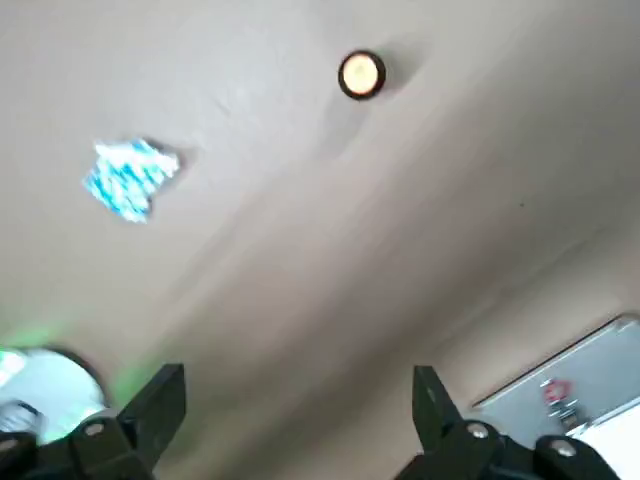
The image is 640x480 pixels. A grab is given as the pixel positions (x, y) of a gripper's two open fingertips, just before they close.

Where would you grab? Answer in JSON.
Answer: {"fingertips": [[342, 106], [383, 45]]}

